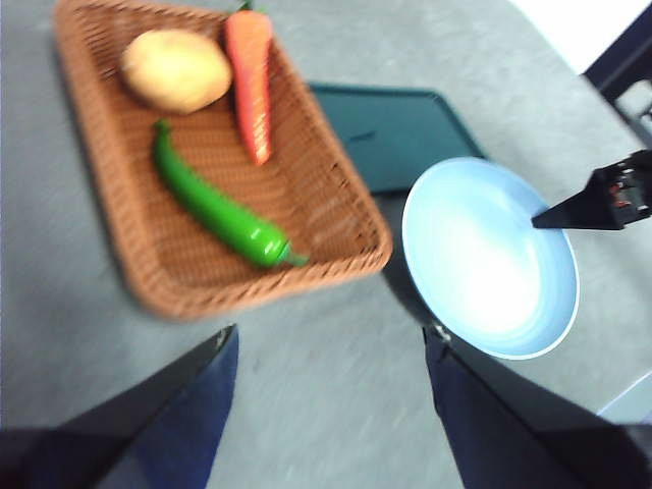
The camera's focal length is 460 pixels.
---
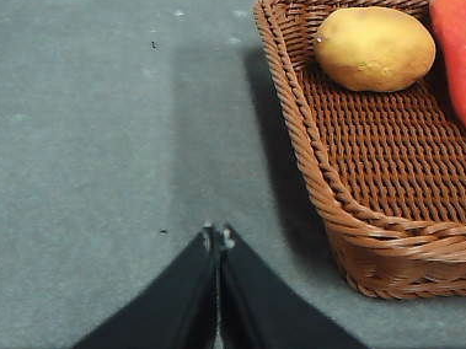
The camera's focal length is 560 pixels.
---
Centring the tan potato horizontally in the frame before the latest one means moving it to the right.
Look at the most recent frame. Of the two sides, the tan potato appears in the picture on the right.
